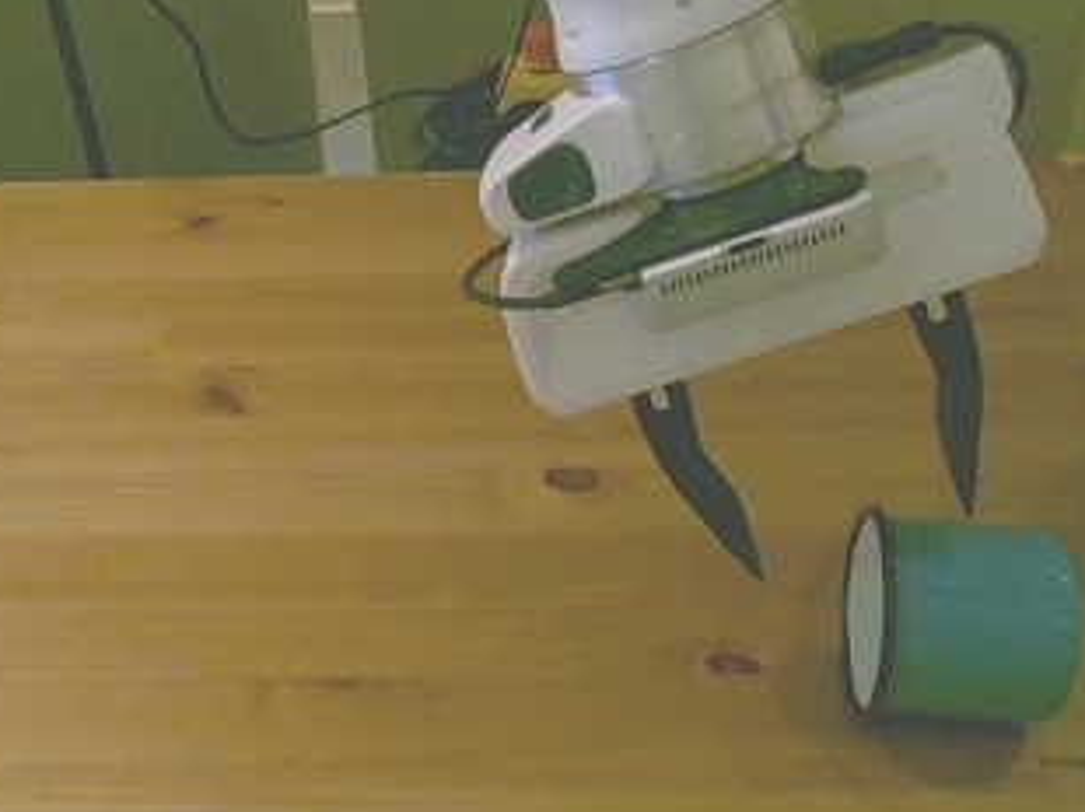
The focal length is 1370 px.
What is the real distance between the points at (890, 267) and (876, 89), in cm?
6.4
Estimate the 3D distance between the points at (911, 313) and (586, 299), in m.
0.120
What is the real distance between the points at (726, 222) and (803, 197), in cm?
2.9
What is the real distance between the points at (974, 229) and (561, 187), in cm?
14.7
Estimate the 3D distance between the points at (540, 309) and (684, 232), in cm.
6.0
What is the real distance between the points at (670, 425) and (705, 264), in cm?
7.1
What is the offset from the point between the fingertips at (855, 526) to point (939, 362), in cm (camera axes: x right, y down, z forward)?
2.1, -6.9, -4.1
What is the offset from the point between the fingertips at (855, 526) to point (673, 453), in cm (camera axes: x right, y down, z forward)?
-7.5, -3.2, -1.6
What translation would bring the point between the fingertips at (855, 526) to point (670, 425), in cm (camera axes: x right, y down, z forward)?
-7.7, -4.3, -2.0
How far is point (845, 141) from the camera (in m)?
0.480
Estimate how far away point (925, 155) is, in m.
0.482
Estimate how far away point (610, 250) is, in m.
0.503
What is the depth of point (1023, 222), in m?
0.484
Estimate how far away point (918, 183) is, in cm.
48.5
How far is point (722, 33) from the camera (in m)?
0.451
